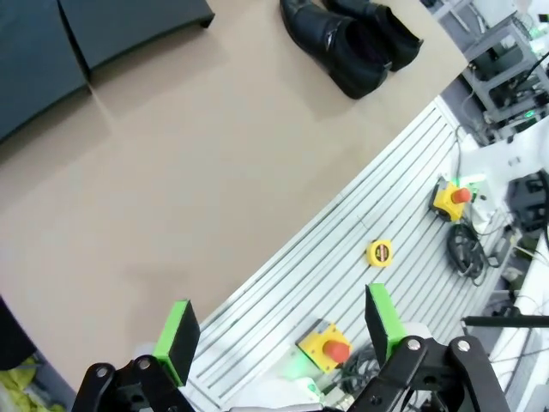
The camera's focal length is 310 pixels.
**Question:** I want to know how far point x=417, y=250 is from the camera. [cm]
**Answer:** 71.6 cm.

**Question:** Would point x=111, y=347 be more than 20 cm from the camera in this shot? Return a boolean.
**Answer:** True

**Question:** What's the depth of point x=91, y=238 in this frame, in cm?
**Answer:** 37.2 cm.

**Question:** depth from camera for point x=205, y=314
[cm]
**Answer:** 40.7 cm.

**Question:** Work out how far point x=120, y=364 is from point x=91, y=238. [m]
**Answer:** 0.177 m.

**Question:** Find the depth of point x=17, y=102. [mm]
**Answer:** 294 mm.

